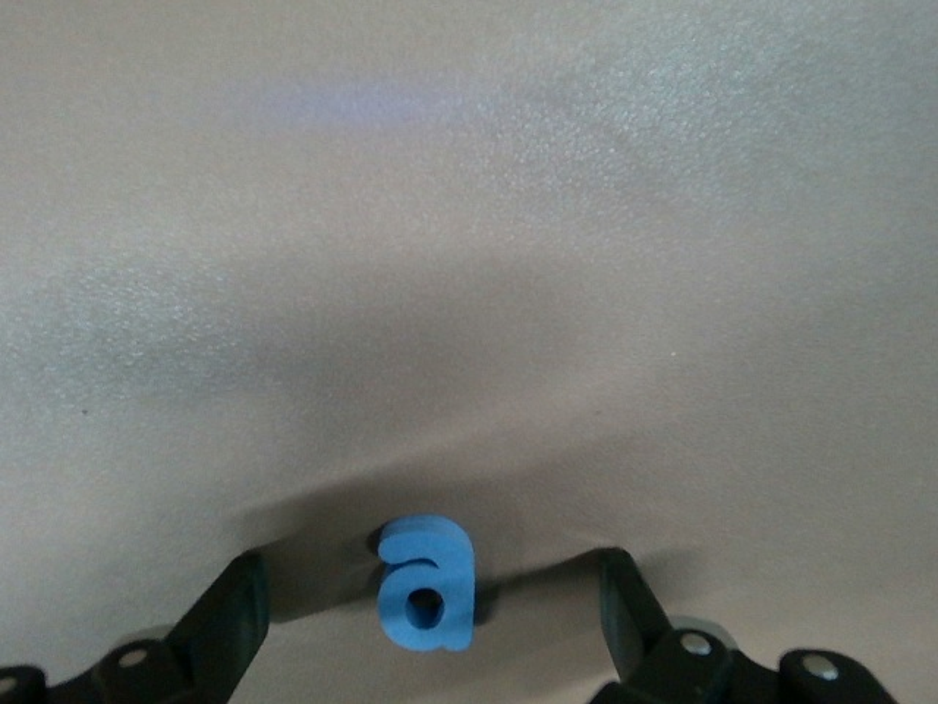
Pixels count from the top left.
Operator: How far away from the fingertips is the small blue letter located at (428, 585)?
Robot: Looks like 0.027 metres.
